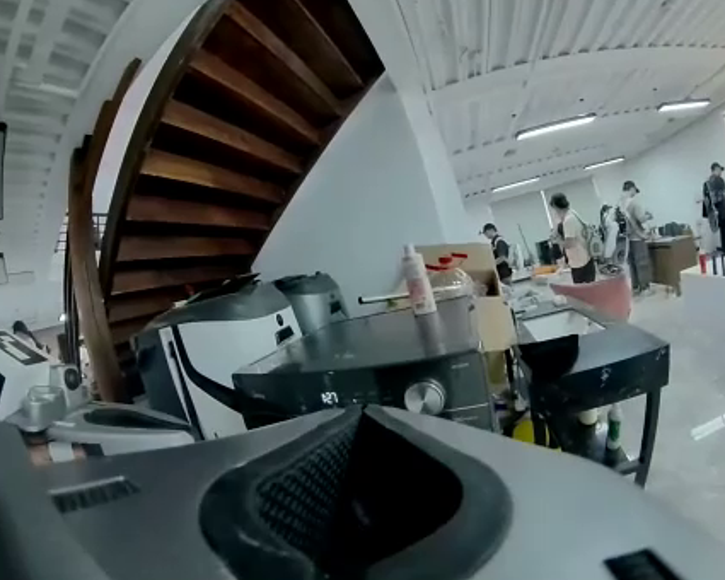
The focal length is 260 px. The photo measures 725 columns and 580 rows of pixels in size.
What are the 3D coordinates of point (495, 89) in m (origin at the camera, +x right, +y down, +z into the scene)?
(1.325, -1.987, 1.996)

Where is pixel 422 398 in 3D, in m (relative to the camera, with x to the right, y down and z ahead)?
(0.095, 0.174, 0.392)

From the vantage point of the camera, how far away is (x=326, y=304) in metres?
1.638

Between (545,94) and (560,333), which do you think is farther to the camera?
(545,94)

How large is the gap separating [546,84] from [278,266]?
352.3 cm

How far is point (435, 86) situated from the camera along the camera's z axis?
6.750ft

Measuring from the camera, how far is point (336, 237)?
200.0 cm

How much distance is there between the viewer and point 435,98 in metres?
2.119

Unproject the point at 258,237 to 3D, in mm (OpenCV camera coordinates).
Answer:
(-932, -463, 2190)

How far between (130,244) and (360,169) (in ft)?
5.473

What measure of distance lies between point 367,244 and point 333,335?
48.40 inches

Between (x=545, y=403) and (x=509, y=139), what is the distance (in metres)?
4.254

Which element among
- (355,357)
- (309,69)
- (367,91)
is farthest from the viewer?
(367,91)

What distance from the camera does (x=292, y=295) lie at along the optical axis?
150.2 cm

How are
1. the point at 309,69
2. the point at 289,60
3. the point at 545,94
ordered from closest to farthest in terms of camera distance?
the point at 289,60, the point at 309,69, the point at 545,94

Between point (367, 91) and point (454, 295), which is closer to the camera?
point (454, 295)

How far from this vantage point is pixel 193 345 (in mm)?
821

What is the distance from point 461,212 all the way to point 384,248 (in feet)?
3.321

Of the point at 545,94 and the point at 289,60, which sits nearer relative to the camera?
the point at 289,60

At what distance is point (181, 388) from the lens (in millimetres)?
831

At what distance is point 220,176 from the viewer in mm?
1444

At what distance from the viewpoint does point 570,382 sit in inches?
26.16

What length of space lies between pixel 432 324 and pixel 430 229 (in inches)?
52.22
